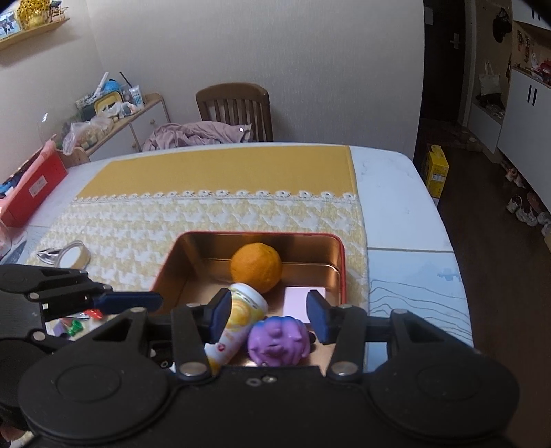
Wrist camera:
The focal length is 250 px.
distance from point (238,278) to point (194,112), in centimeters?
around 122.3cm
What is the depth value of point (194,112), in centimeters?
around 119.7cm
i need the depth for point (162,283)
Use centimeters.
around 25.1cm
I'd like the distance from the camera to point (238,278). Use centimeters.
around 25.7cm
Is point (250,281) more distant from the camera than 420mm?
no
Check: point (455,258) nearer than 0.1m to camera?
no
